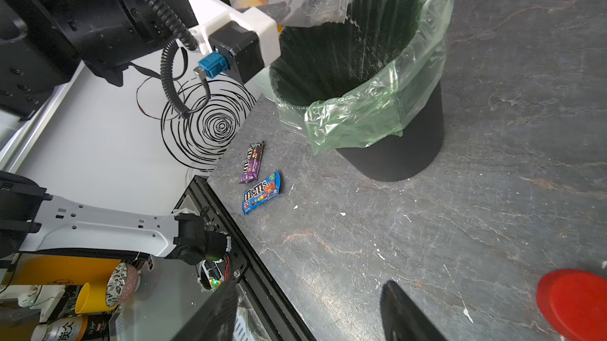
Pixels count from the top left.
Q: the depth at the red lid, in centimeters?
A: 23.5 cm.
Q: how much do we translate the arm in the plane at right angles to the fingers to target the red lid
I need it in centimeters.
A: Right: 27.5 cm, down: 13.1 cm.
